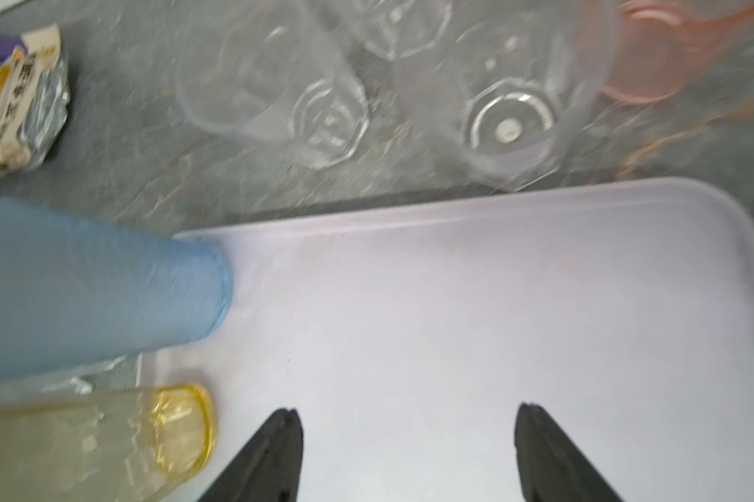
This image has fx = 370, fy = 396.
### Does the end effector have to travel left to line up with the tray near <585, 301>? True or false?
False

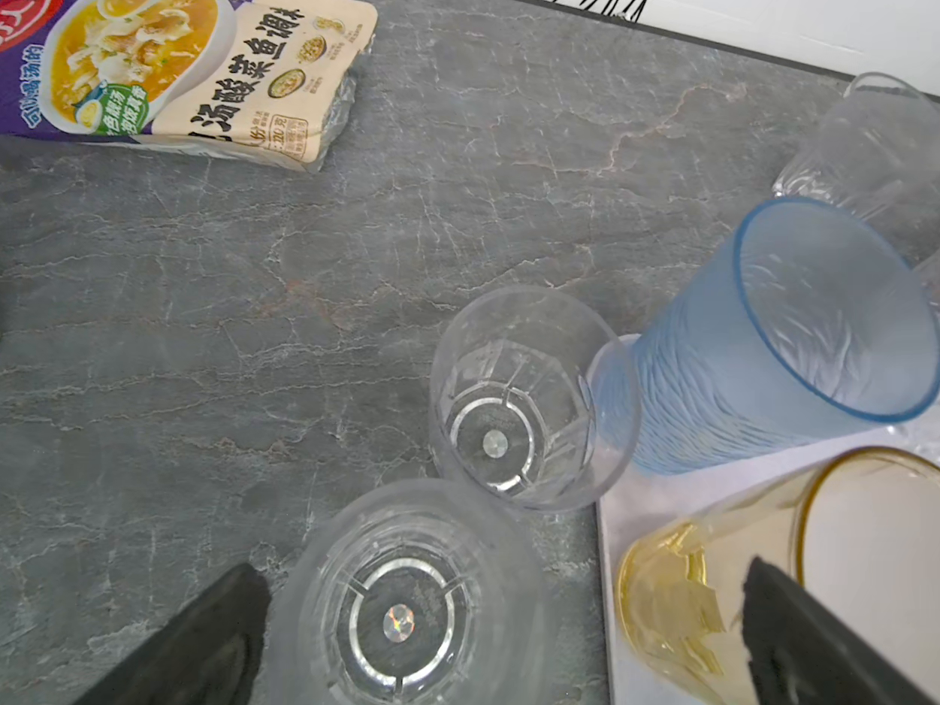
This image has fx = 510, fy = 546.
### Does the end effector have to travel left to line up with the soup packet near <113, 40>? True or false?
True

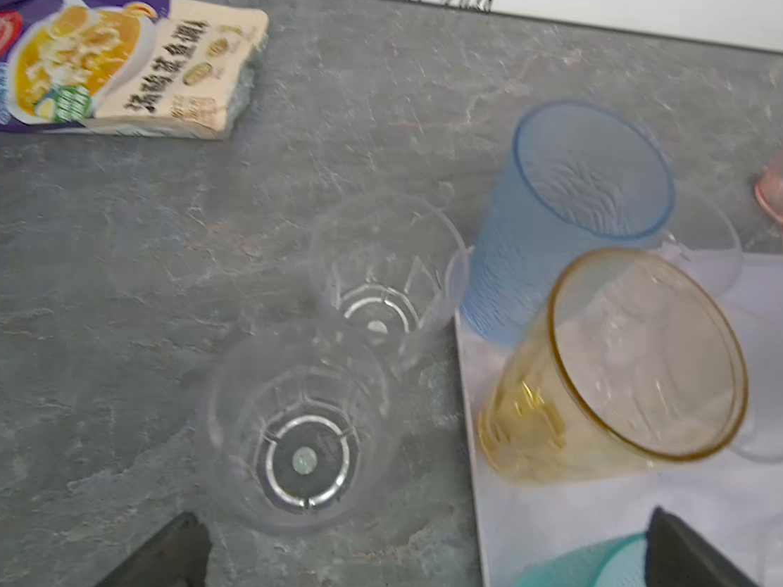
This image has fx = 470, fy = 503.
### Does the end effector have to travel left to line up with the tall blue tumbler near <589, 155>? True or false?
False

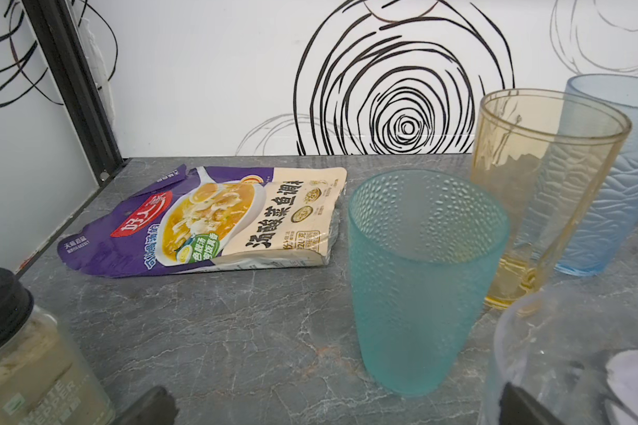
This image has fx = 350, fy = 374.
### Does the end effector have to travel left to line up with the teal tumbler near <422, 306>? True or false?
False

